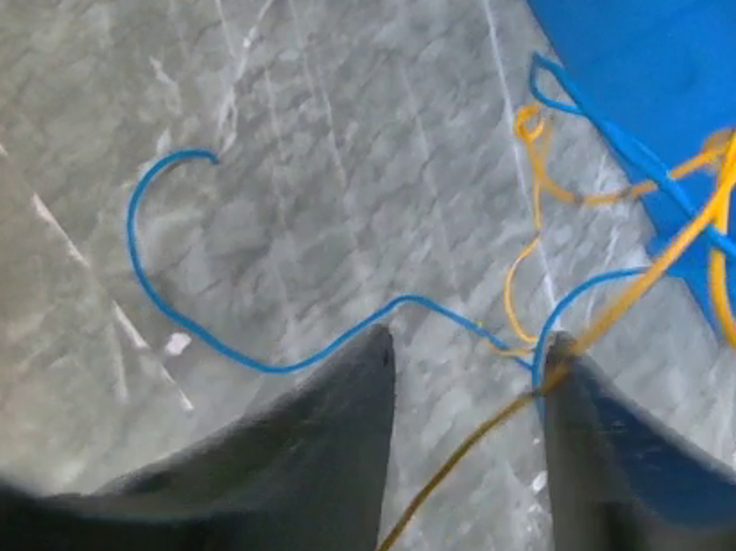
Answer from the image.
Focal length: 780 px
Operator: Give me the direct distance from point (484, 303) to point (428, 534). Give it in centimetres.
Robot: 8.7
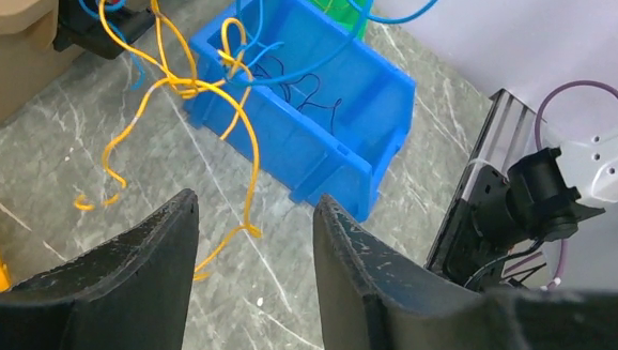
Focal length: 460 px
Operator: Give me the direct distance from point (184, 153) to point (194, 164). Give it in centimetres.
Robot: 1.5
